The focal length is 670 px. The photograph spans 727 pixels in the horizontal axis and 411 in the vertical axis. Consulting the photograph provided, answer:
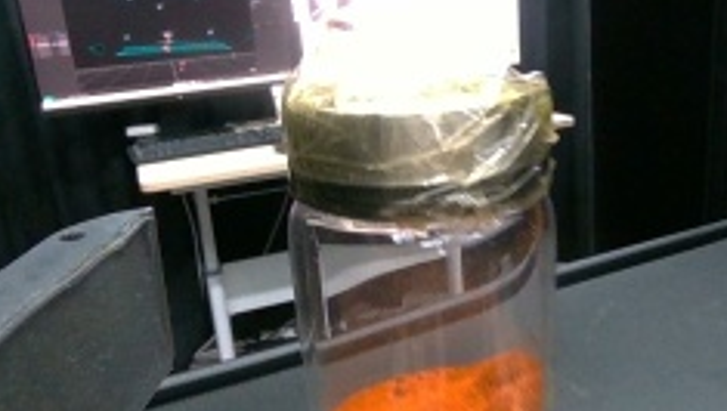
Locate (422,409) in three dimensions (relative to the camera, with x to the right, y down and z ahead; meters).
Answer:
(0.012, 0.040, 0.133)

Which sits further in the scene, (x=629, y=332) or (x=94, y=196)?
(x=94, y=196)

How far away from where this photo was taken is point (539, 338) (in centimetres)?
13.9

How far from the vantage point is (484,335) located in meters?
0.129

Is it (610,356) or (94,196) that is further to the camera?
(94,196)

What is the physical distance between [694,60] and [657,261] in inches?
50.13

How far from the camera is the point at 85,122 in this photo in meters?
1.803

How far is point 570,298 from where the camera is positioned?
0.868 ft

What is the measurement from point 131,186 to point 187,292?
0.324m

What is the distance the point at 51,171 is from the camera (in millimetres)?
1796

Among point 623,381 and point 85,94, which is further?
point 85,94

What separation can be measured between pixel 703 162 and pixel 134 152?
1.261 metres

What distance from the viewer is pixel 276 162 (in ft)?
4.765

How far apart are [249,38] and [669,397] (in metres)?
1.667

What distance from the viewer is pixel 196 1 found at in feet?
5.504

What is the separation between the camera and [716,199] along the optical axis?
1373 millimetres

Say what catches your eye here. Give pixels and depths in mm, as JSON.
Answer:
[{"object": "jar", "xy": [428, 335], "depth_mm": 128}]

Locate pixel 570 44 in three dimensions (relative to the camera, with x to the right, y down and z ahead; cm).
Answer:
(69.2, -53.5, 217.1)
